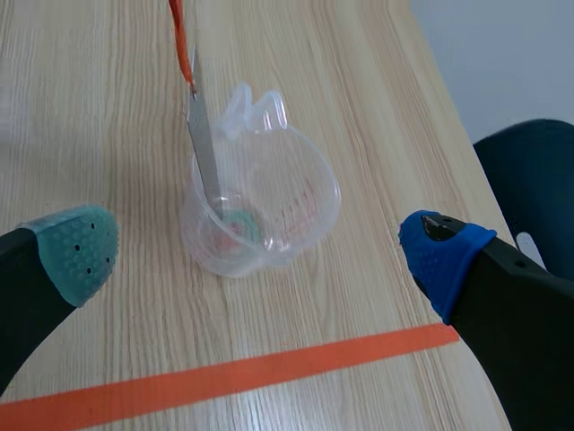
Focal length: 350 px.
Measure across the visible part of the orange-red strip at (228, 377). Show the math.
True size ≈ 1.9 cm
Endpoints: (226, 363), (231, 393)
Apparent size = sqrt((231 - 226)^2 + (393 - 363)^2) = 30 px
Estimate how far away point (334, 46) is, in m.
0.458
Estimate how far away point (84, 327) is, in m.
0.210
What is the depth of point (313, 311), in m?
0.285
